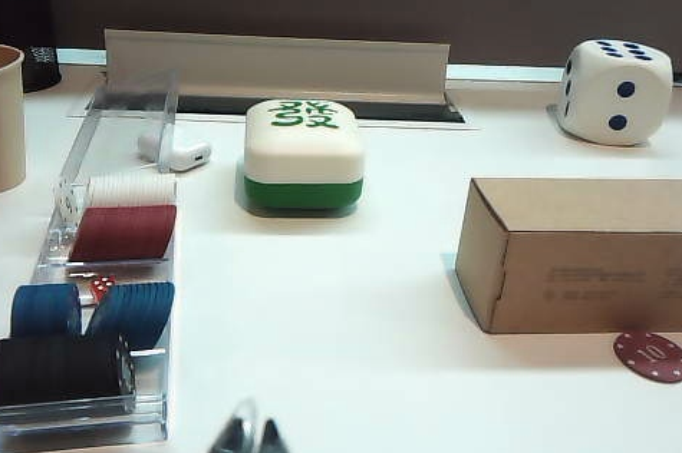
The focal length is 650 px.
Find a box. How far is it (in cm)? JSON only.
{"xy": [567, 255], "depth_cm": 34.8}
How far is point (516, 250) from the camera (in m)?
0.343
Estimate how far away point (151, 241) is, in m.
0.383
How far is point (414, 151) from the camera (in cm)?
58.5
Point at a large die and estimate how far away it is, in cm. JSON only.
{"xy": [615, 89], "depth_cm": 59.4}
